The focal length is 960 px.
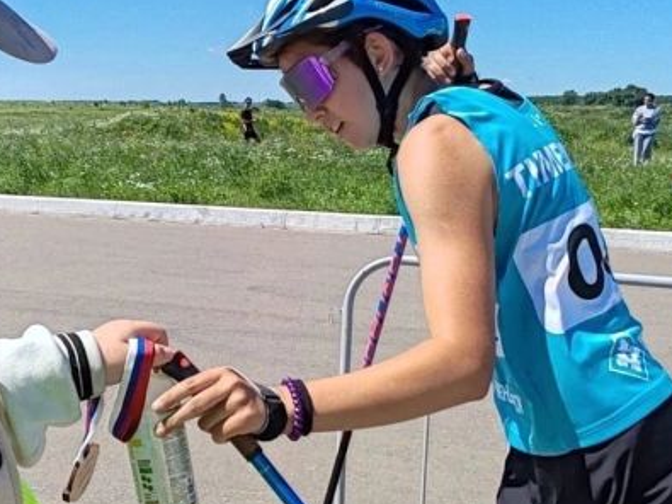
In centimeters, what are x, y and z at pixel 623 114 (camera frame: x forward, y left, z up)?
(6236, -1789, 854)

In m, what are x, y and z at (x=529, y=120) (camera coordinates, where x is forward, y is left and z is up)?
(2.01, -0.39, 0.27)

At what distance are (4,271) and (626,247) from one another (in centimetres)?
656

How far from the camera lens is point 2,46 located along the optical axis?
1.05 m

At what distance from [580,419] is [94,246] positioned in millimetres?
9017

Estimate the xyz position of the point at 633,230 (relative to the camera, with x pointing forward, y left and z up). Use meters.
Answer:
(11.21, -3.34, 0.23)

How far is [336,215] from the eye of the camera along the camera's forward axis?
11842 mm

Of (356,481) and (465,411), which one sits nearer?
(356,481)

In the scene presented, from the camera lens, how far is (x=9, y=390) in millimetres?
1358

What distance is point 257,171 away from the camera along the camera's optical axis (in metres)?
17.7

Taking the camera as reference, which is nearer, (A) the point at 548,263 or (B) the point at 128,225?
(A) the point at 548,263

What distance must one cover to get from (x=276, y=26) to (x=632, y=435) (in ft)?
3.88

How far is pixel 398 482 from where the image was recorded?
4526 millimetres

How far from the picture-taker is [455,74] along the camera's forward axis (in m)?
2.19

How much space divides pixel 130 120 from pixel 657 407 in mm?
36331

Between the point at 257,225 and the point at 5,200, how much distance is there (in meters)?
4.10

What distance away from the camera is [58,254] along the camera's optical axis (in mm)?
9831

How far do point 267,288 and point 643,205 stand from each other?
6.87 metres

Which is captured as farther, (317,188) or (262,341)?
(317,188)

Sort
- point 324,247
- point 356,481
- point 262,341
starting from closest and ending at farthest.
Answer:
1. point 356,481
2. point 262,341
3. point 324,247

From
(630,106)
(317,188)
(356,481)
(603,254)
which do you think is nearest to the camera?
(603,254)

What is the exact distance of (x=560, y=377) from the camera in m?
1.94

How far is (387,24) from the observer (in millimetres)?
2174
